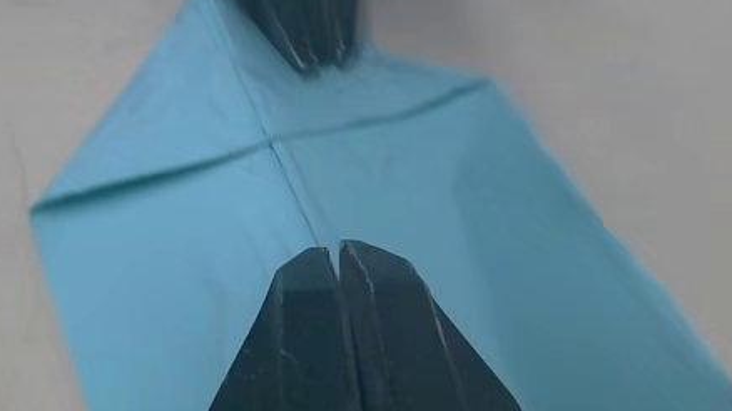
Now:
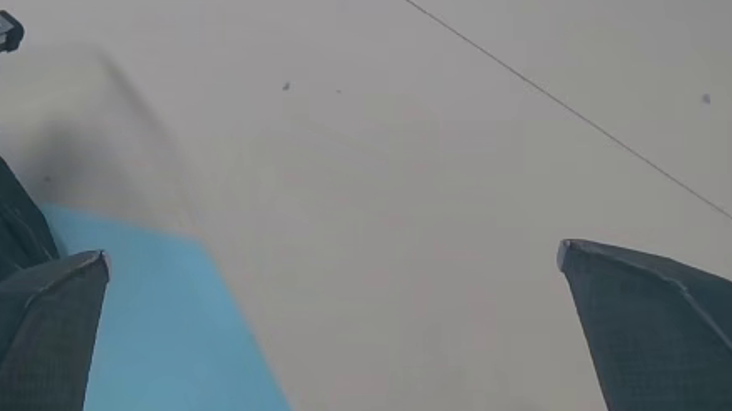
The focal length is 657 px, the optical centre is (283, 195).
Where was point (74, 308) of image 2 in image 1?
on the gripper
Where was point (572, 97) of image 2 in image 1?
out of view
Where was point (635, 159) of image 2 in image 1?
out of view
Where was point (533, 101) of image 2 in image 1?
out of view
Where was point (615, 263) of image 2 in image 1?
on the gripper
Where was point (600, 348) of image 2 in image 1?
on the gripper
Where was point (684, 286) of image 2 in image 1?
on the gripper
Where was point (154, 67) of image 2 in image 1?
out of view
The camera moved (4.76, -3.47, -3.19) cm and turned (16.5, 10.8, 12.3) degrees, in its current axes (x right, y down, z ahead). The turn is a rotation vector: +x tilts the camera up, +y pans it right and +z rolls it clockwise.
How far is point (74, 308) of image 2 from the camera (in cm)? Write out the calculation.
Match in image 1: it moves with the camera, so can't triangulate
Depth ≈ 8.6 cm
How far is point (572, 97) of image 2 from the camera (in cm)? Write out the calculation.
Match in image 1: out of view, so can't triangulate
Depth ≈ 28.6 cm
